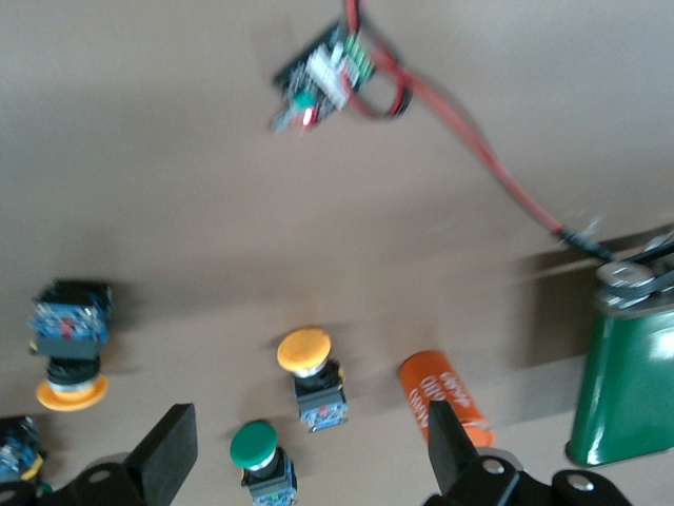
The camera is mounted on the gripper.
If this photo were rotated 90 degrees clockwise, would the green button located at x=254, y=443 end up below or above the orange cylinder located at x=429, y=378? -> above
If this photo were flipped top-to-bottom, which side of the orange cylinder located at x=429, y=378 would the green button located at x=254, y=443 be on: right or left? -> left
